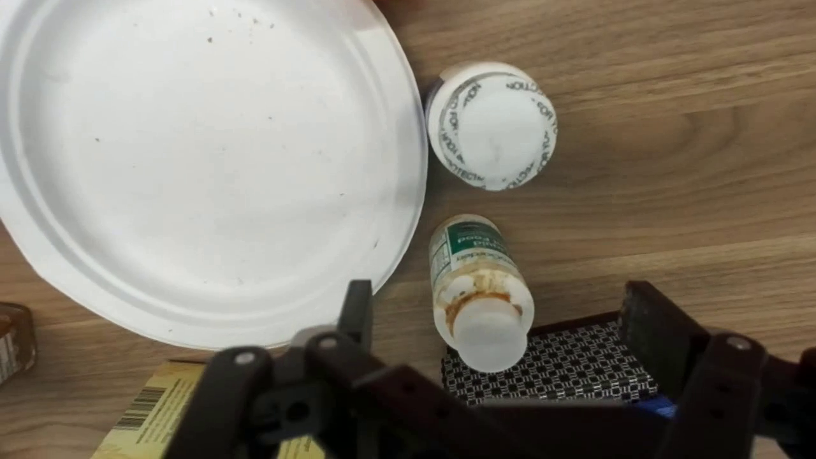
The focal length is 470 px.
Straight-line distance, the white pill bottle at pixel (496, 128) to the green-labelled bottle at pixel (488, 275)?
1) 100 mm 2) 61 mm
2
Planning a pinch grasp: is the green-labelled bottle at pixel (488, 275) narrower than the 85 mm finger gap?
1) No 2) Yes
2
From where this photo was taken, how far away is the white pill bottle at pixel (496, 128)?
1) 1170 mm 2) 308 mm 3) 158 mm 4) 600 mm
3
